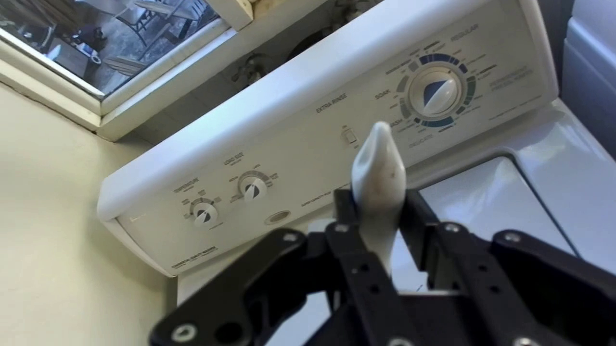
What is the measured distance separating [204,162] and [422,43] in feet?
1.084

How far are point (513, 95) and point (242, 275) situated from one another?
447mm

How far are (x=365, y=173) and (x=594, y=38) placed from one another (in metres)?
0.516

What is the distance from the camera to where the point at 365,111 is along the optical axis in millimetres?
460

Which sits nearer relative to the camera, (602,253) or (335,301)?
(335,301)

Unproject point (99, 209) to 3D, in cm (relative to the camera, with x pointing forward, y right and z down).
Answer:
(56.4, -33.7, 5.6)

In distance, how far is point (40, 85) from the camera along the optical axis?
0.635 meters

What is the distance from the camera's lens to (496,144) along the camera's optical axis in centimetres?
47.3

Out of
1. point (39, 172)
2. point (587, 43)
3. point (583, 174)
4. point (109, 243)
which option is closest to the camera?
point (583, 174)

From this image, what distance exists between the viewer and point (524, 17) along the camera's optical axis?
393 mm

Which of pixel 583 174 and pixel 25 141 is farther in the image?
pixel 25 141

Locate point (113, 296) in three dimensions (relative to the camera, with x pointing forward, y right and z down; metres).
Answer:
(0.609, -0.341, 0.212)

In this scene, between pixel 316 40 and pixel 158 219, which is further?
pixel 316 40

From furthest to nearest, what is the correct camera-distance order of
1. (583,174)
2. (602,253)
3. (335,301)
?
(583,174), (602,253), (335,301)

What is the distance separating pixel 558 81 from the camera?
0.623 meters

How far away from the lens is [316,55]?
0.456 metres

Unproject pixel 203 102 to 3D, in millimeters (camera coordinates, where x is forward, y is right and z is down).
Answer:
(760, -231, -155)

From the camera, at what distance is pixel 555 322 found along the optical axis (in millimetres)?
111

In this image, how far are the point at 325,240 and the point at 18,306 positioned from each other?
0.562 meters

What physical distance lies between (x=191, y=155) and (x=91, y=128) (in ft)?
1.128

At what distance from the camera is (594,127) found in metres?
0.560

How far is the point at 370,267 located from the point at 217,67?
0.624 m

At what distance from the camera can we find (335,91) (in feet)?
1.490
